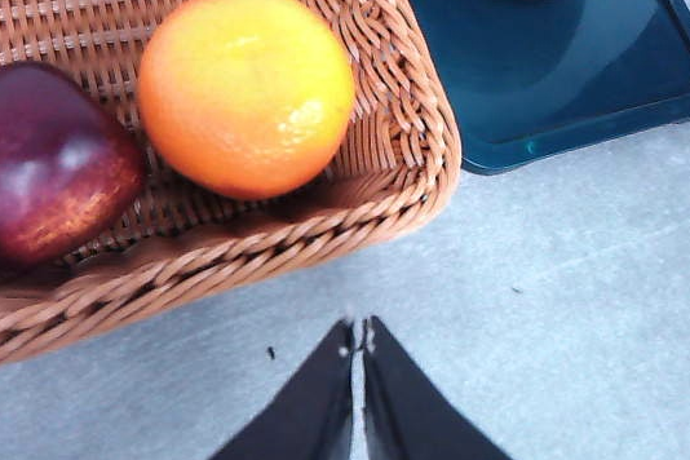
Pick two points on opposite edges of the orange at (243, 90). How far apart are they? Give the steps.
Physical size ≈ 7.5 cm
Edge pixels: (148, 42), (341, 139)
Size in the image = √((341 − 148)² + (139 − 42)²) = 216 px
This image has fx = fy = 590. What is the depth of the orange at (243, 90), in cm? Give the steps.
Depth = focal length × physical size ÷ size in the image = 590 × 7.5 ÷ 216 = 20.5 cm
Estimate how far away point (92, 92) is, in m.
0.243
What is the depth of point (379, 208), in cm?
19.4
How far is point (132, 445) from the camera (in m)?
0.218
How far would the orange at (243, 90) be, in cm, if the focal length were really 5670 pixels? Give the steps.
Depth = focal length × physical size ÷ size in the image = 5670 × 7.5 ÷ 216 = 196.9 cm
